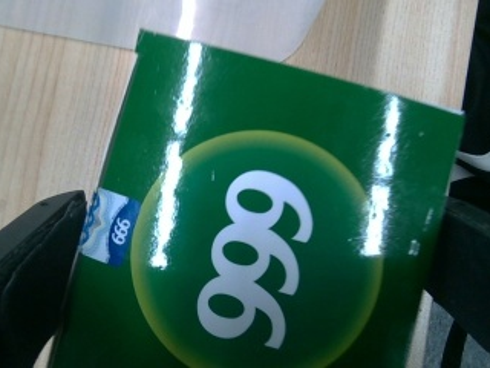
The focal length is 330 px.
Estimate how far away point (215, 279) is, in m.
0.072
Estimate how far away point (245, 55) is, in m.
0.075
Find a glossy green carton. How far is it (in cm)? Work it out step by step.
Pixel: (259, 233)
Opposite edges: (94, 196), (423, 280)
Size in the image = sqrt((423 - 94)**2 + (280 - 196)**2) = 340 px
Actual size ~ 7.3 cm
Distance from the camera = focal length * actual size / size in the image = 330 * 7.3 / 340 = 7.1 cm
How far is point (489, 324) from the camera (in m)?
0.065
